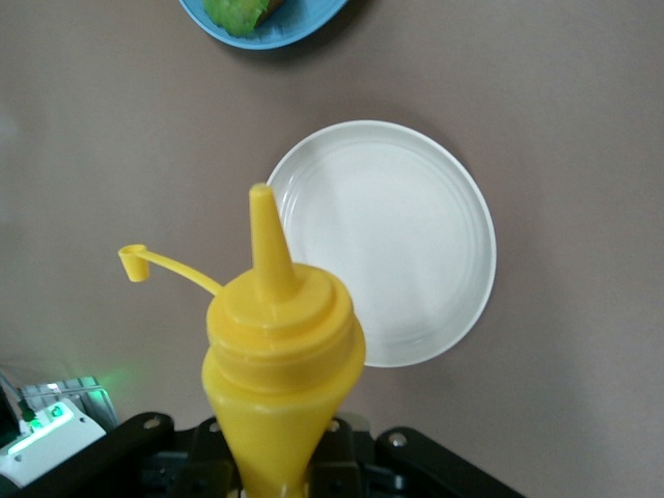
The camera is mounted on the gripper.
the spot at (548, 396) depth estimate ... 308 millimeters
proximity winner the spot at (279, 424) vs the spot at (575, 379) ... the spot at (279, 424)
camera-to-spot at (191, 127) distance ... 395 millimeters
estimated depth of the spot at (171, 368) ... 491 millimeters
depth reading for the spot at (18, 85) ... 489 millimeters
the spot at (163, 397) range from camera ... 512 millimeters
